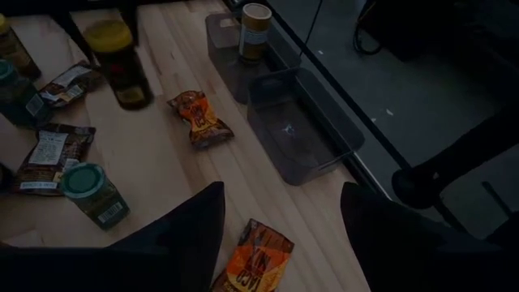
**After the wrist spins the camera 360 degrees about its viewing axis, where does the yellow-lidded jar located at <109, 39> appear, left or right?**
Left.

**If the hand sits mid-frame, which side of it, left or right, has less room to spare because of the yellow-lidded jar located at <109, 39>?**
Left.

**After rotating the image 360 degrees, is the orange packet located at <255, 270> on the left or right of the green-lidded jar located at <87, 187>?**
Right.

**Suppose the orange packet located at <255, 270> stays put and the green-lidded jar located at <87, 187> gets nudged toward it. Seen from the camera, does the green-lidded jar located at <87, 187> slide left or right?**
Right.

